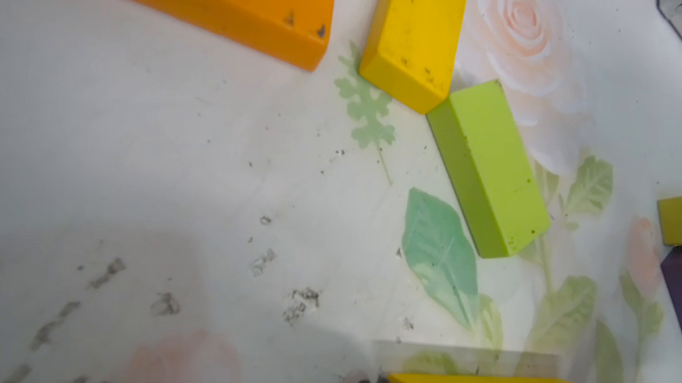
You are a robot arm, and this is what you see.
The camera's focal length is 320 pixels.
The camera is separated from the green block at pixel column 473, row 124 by 12cm.
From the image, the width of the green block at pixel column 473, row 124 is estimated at 3cm.
